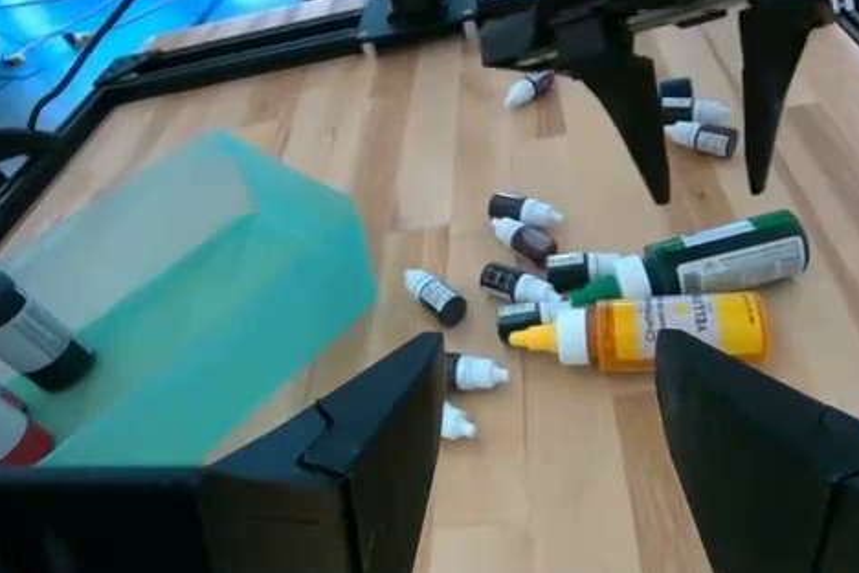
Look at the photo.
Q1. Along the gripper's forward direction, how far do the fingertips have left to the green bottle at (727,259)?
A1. 0.180 meters ahead.

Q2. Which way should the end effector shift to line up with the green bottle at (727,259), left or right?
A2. My answer: right.

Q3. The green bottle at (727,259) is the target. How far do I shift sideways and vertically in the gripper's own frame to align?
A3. Move 0.102 meters right and 0.046 meters down.

